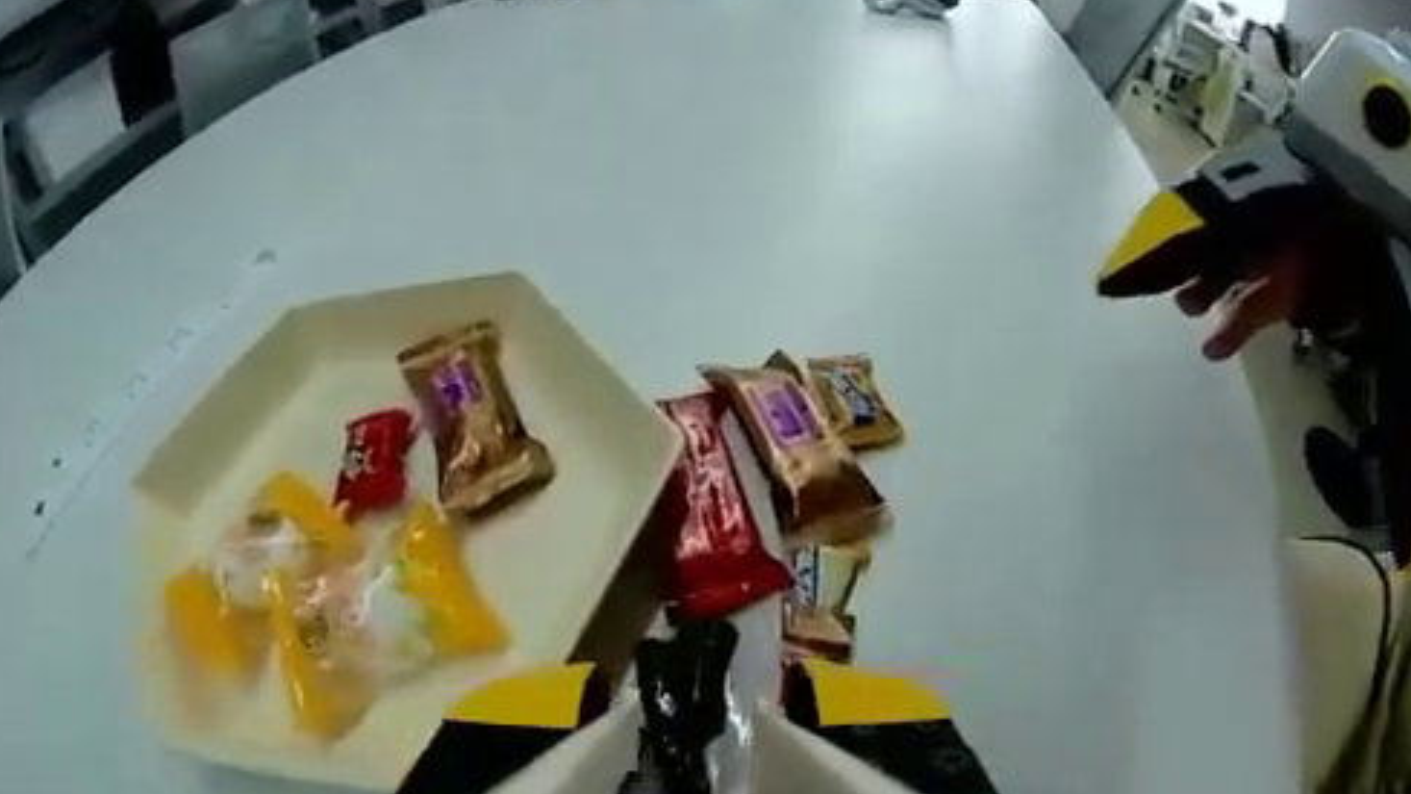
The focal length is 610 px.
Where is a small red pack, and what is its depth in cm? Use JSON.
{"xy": [725, 567], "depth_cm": 17.0}
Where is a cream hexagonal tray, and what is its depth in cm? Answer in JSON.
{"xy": [321, 371], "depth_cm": 23.7}
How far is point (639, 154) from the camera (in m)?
0.385
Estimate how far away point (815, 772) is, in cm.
7.2
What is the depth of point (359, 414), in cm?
22.3
